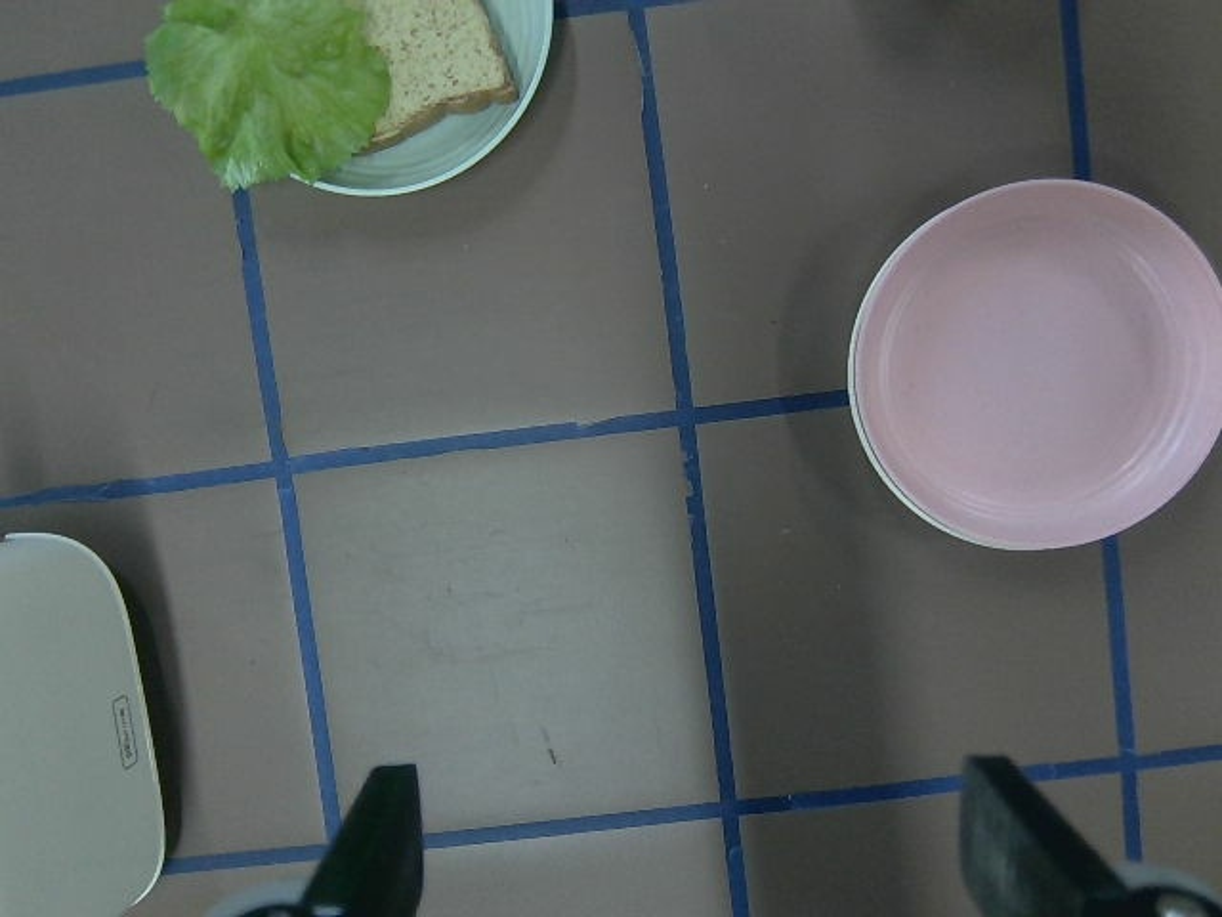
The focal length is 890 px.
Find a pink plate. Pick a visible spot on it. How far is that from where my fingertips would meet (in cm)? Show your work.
Where the fingertips would meet: pixel (684, 779), depth: about 16.0 cm
Pink plate: pixel (1037, 348), depth: about 51.2 cm
Forward = object depth - fingertip depth = 51.2 - 16.0 = 35.2 cm
Right of the fingertips: about 23.1 cm
Down from the fingertips: about -12.3 cm
Total distance = sqrt(forward^2 + right^2 + down^2) = sqrt(35.2^2 + 23.1^2 + (-12.3)^2) = 43.9 cm
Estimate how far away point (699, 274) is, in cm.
51.8
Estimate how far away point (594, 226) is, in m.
0.517
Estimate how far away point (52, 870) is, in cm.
45.4
